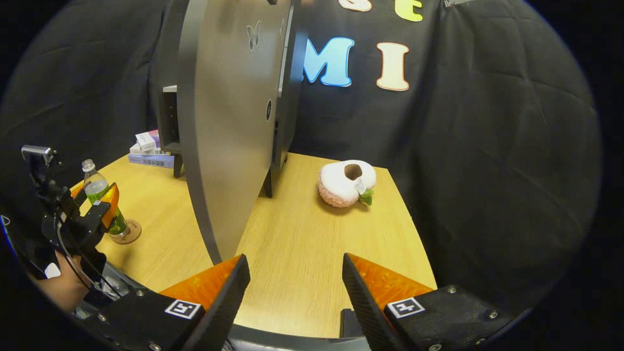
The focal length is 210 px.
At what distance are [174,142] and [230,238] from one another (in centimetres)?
45.3

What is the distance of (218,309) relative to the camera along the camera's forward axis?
7.1 cm

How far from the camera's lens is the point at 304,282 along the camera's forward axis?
0.357 metres

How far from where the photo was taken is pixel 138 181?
0.491 m

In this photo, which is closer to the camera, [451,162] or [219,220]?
[219,220]

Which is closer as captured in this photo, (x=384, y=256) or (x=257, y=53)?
(x=257, y=53)

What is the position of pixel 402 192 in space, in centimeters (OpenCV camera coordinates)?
(48.1, 10.7, 100.3)

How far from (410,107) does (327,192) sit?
651mm

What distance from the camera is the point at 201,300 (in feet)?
0.243

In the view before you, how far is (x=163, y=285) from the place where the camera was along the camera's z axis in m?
0.261

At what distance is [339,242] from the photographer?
47.0cm

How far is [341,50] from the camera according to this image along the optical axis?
0.744 m

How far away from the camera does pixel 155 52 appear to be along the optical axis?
69.9 centimetres

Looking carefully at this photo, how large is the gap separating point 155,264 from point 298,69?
2.214 ft

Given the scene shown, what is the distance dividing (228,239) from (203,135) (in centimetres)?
15.8

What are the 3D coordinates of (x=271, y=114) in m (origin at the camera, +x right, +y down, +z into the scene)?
(-0.082, -0.141, 0.394)

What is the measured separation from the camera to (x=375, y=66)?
0.767 metres

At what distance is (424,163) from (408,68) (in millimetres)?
512

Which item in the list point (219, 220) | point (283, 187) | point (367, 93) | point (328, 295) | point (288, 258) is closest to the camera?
point (219, 220)

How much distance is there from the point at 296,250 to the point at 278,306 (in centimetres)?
15.7

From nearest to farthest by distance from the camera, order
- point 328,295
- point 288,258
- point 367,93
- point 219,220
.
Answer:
point 219,220
point 328,295
point 288,258
point 367,93

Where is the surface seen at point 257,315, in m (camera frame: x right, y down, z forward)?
(-0.088, 0.285, 0.270)

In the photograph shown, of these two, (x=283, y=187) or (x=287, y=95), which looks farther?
(x=283, y=187)
